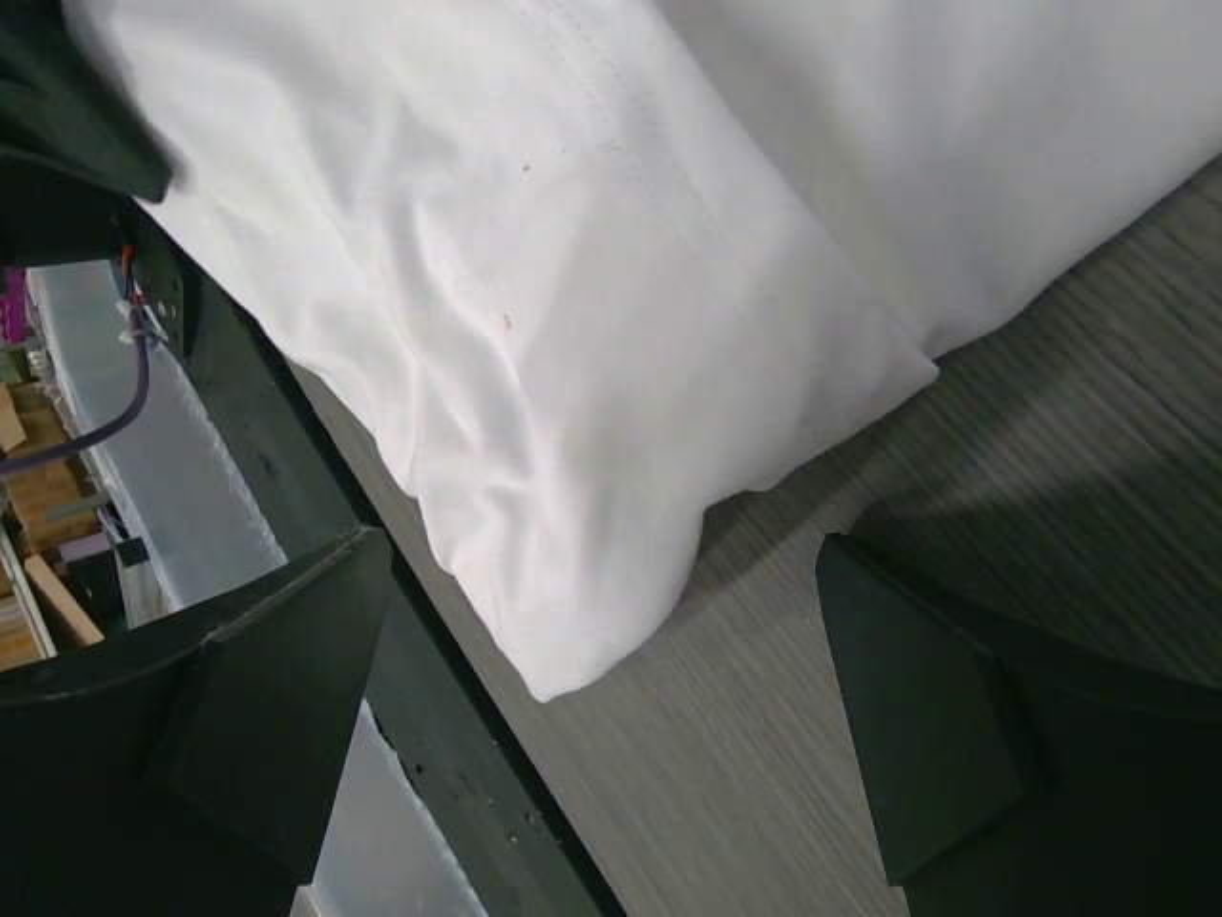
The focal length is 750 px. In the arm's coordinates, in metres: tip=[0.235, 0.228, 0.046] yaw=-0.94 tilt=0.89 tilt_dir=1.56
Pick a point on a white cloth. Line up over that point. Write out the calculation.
White cloth: at (613, 256)
Going straight down, the gripper lands at: (614, 541)
Error right in the picture ≈ -0.004 m
Error up in the picture ≈ 0.055 m
Picture right, in the arm's axes = (cos(yaw), sin(yaw)) = (cos(-0.94), sin(-0.94)) = (0.590, -0.808)
Picture up, in the arm's axes = (-sin(yaw), cos(yaw)) = (0.808, 0.590)
Move = error right * picture right + error up * picture up = -0.004 * (0.590, -0.808) + 0.055 * (0.808, 0.590) = (0.042, 0.036) m
Target = tip + move = (0.235, 0.228) + (0.042, 0.036) = (0.277, 0.264) m
Length of the move = sqrt(0.042^2 + 0.036^2) = 0.055 m
Lined up to begin with (within 0.02 m)? 0.055 >= 0.02, so no
